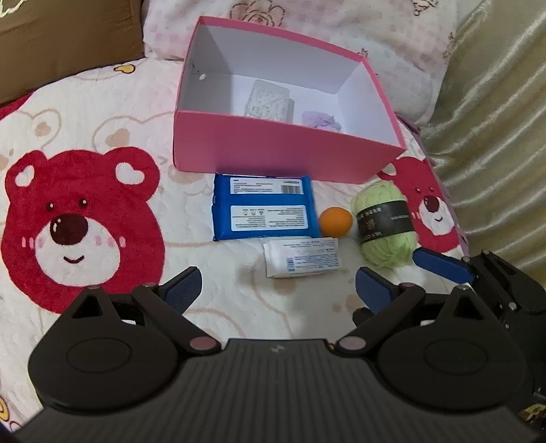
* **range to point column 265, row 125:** 23.3 cm
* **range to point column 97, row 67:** 29.4 cm
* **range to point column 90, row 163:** 25.2 cm
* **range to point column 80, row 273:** 20.4 cm
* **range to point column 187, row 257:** 25.8 cm
